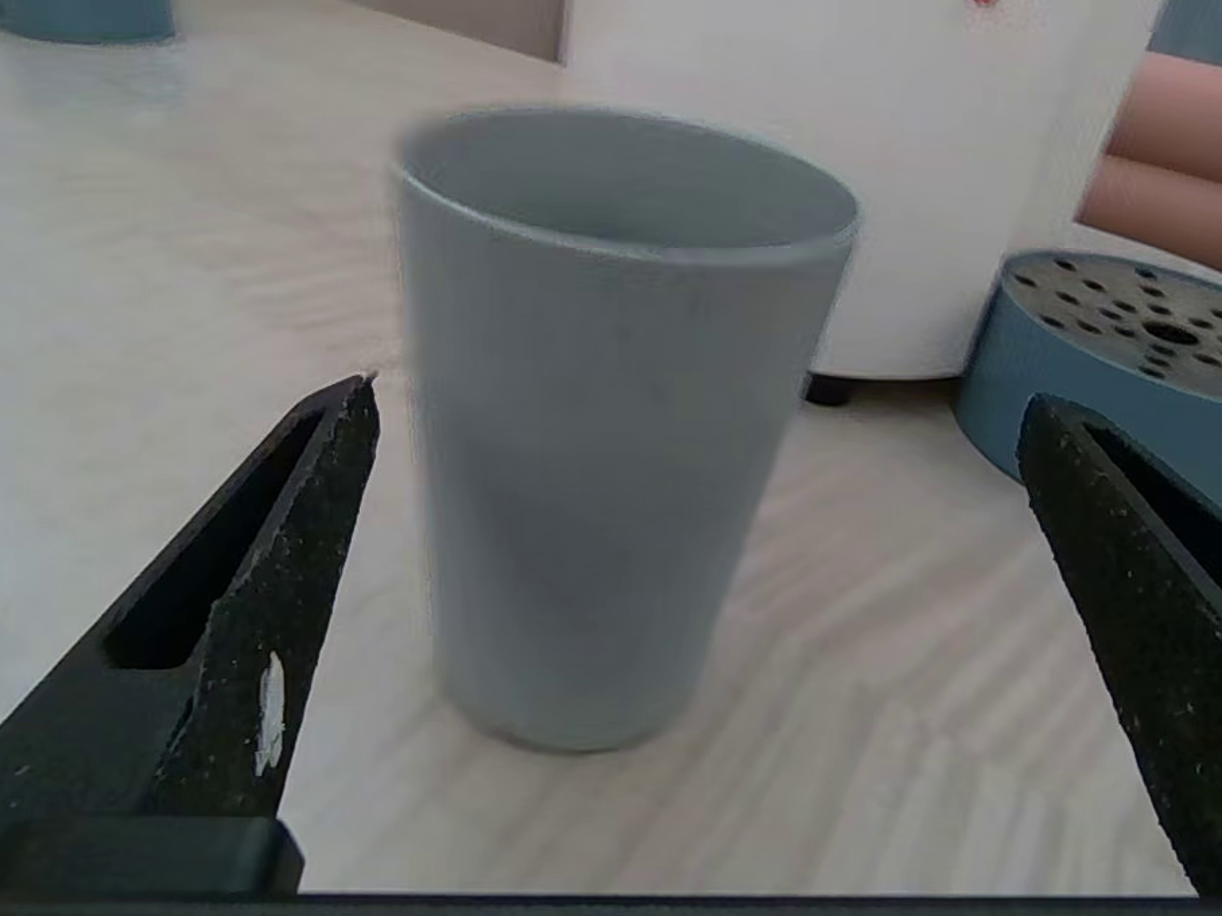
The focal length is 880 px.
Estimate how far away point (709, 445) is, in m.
0.140
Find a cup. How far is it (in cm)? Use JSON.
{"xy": [606, 419], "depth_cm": 13.2}
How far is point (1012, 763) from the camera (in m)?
0.194
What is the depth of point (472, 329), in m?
0.129
